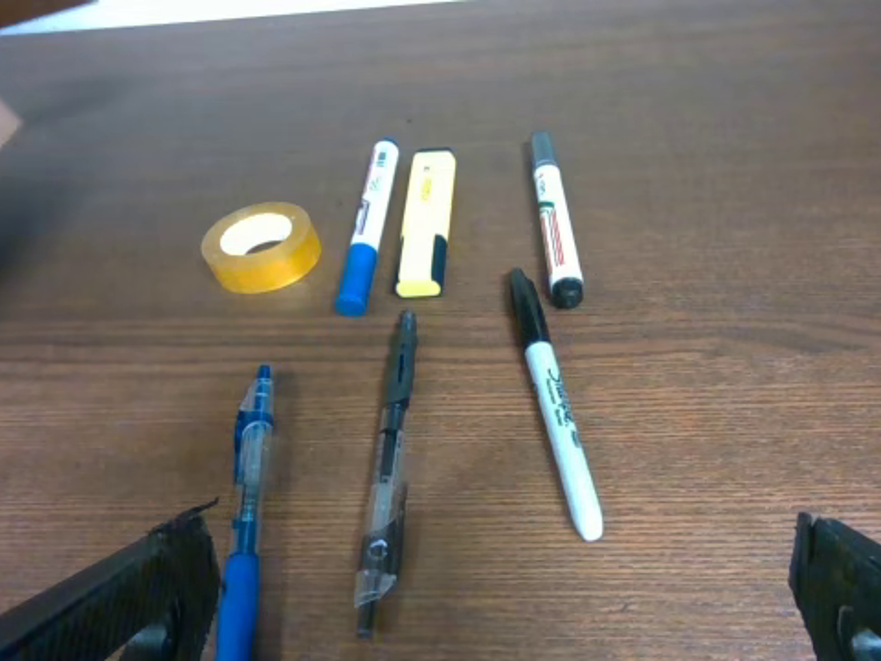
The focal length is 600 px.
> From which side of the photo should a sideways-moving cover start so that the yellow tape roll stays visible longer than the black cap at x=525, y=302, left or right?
Right
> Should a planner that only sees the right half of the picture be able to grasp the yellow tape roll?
No
